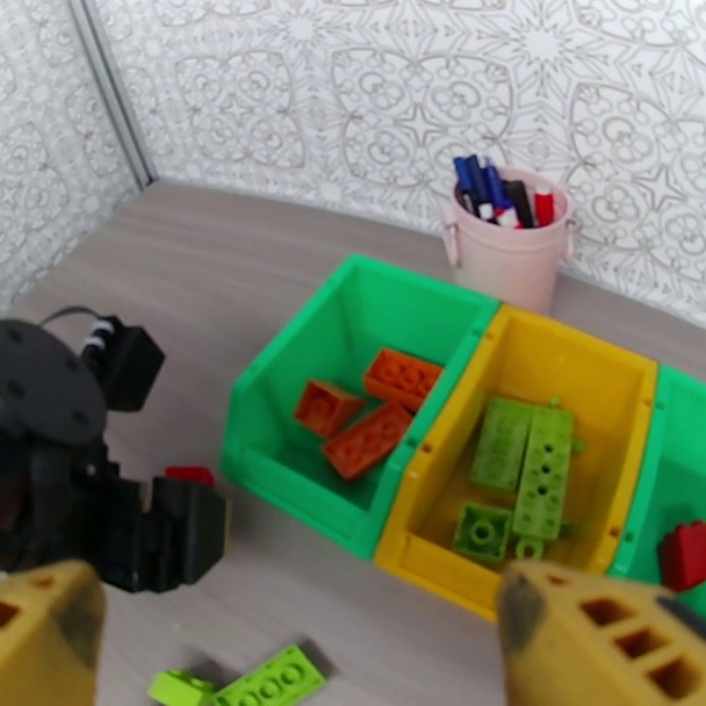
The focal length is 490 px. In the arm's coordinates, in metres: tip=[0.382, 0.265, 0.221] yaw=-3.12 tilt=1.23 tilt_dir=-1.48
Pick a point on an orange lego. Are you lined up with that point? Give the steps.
Orange lego: at (368, 442)
Going straight down, the gripper lands at: (379, 670)
Error right in the image ~ 0.004 m
Error up in the image ~ 0.157 m
Image right, in the arm's axes = (cos(yaw), sin(yaw)) = (cos(-3.12), sin(-3.12)) = (-1.000, -0.022)
Image up, in the arm's axes = (-sin(yaw), cos(yaw)) = (0.022, -1.000)
Move = error right * image right + error up * image up = 0.004 * (-1.000, -0.022) + 0.157 * (0.022, -1.000) = (-0.001, -0.157) m
Goal = tip + move = (0.382, 0.265) + (-0.001, -0.157) = (0.381, 0.108) m
Distance to move = sqrt((-0.001)**2 + (-0.157)**2) = 0.157 m
Lined up (within 0.02 m)? 0.157 >= 0.02, so no
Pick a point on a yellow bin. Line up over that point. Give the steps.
Yellow bin: at (533, 359)
Going straight down, the gripper lands at: (379, 670)
Error right in the image ~ 0.126 m
Error up in the image ~ 0.179 m
Image right, in the arm's axes = (cos(yaw), sin(yaw)) = (cos(-3.12), sin(-3.12)) = (-1.000, -0.022)
Image up, in the arm's axes = (-sin(yaw), cos(yaw)) = (0.022, -1.000)
Move = error right * image right + error up * image up = 0.126 * (-1.000, -0.022) + 0.179 * (0.022, -1.000) = (-0.122, -0.182) m
Goal = tip + move = (0.382, 0.265) + (-0.122, -0.182) = (0.260, 0.083) m
Distance to move = sqrt((-0.122)**2 + (-0.182)**2) = 0.219 m
Lined up already (within 0.02 m)? 0.219 >= 0.02, so no
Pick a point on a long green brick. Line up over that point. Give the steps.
Long green brick: at (542, 491)
Going straight down, the gripper lands at: (379, 670)
Error right in the image ~ 0.115 m
Error up in the image ~ 0.098 m
Image right, in the arm's axes = (cos(yaw), sin(yaw)) = (cos(-3.12), sin(-3.12)) = (-1.000, -0.022)
Image up, in the arm's axes = (-sin(yaw), cos(yaw)) = (0.022, -1.000)
Move = error right * image right + error up * image up = 0.115 * (-1.000, -0.022) + 0.098 * (0.022, -1.000) = (-0.113, -0.101) m
Goal = tip + move = (0.382, 0.265) + (-0.113, -0.101) = (0.269, 0.164) m
Distance to move = sqrt((-0.113)**2 + (-0.101)**2) = 0.152 m
Lined up already (within 0.02 m)? 0.152 >= 0.02, so no
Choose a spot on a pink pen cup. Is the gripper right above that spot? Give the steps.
Pink pen cup: at (504, 263)
Going straight down, the gripper lands at: (379, 670)
Error right in the image ~ 0.118 m
Error up in the image ~ 0.238 m
Image right, in the arm's axes = (cos(yaw), sin(yaw)) = (cos(-3.12), sin(-3.12)) = (-1.000, -0.022)
Image up, in the arm's axes = (-sin(yaw), cos(yaw)) = (0.022, -1.000)
Move = error right * image right + error up * image up = 0.118 * (-1.000, -0.022) + 0.238 * (0.022, -1.000) = (-0.113, -0.241) m
Goal = tip + move = (0.382, 0.265) + (-0.113, -0.241) = (0.269, 0.024) m
Distance to move = sqrt((-0.113)**2 + (-0.241)**2) = 0.266 m
Lined up (within 0.02 m)? 0.266 >= 0.02, so no
